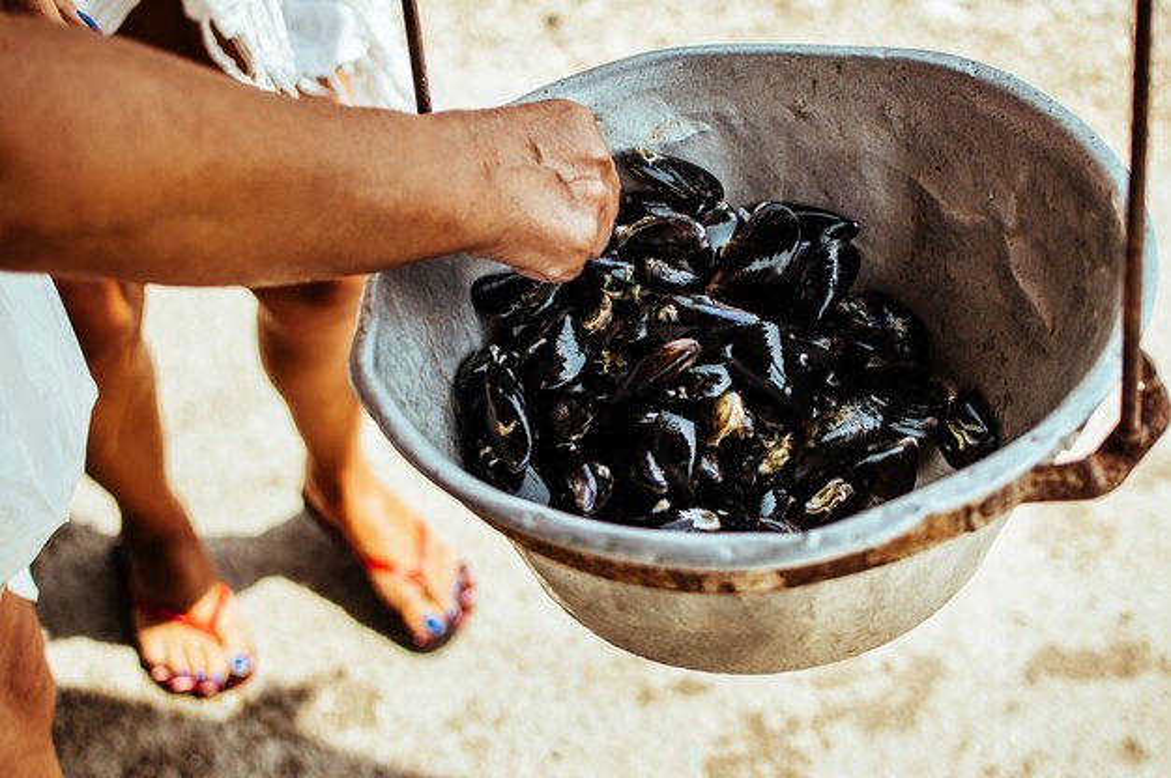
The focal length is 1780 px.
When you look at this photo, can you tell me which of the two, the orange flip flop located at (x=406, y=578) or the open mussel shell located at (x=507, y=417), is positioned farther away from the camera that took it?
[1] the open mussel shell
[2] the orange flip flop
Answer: [2] the orange flip flop
